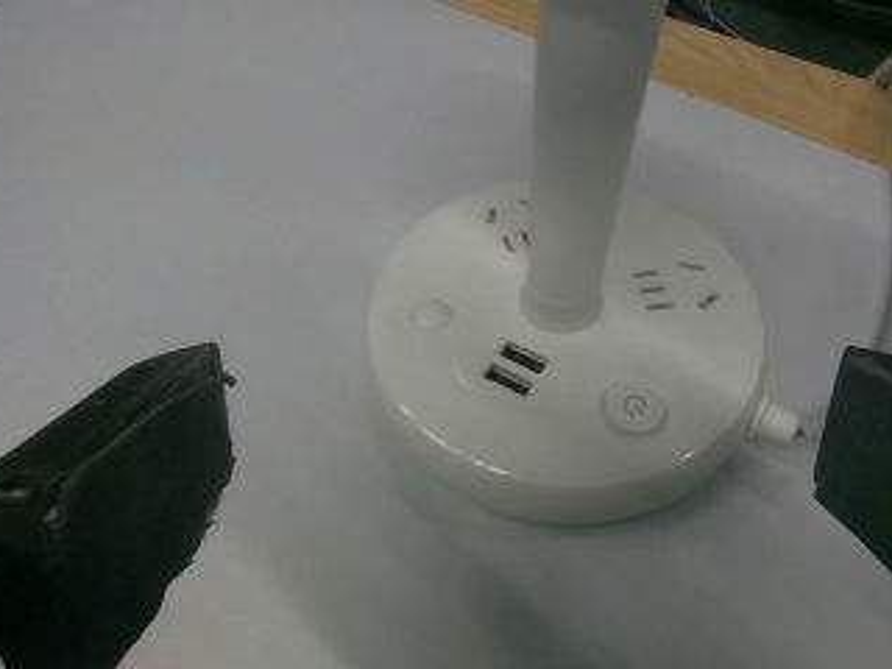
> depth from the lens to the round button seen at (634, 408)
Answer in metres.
0.157m from the camera.
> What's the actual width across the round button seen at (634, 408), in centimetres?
1.6cm wide.
